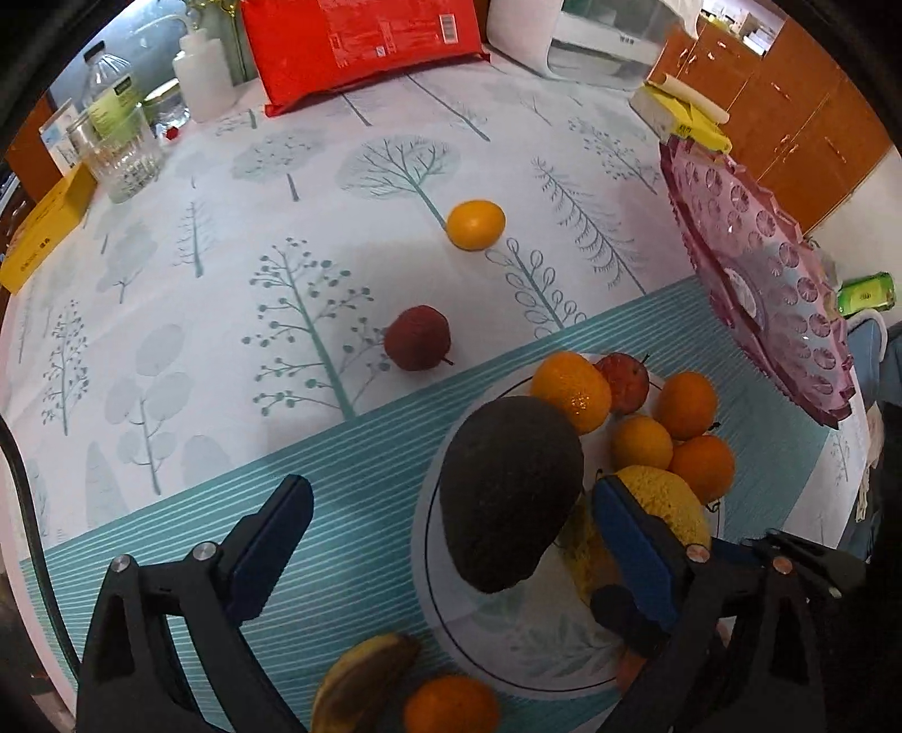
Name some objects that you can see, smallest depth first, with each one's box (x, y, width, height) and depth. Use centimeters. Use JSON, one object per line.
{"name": "dark green avocado", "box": [439, 396, 144, 198], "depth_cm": 11.5}
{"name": "orange fruit", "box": [669, 435, 66, 69], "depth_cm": 13.7}
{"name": "white oval plate", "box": [411, 363, 210, 337], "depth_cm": 13.8}
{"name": "orange fruit", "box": [530, 352, 82, 83], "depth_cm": 14.4}
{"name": "orange fruit", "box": [611, 415, 63, 56], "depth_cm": 15.0}
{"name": "orange fruit", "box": [653, 372, 65, 68], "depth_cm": 15.1}
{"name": "dark red fruit", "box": [384, 304, 67, 67], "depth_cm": 15.3}
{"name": "dark red fruit", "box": [595, 352, 54, 63], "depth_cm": 15.9}
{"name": "orange fruit", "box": [446, 200, 60, 51], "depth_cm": 18.1}

